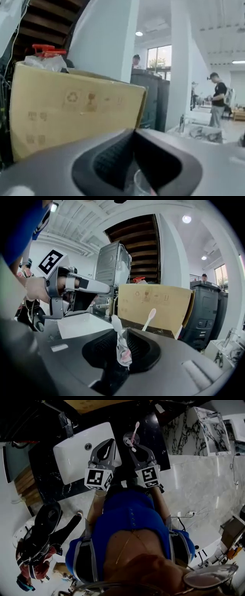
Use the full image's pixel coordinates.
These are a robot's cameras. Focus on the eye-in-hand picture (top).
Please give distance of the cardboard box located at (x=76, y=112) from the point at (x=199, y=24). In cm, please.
330.0 centimeters or so.
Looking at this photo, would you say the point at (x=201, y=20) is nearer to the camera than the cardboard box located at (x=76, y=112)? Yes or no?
no
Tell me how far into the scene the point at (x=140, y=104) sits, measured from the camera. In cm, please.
Roughly 54.9 centimeters.
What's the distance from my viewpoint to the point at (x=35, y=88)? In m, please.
The point at (x=35, y=88) sits about 0.251 meters away.
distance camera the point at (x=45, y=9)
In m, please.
Maybe 1.051 meters.
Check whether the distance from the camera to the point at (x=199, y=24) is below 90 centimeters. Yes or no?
no
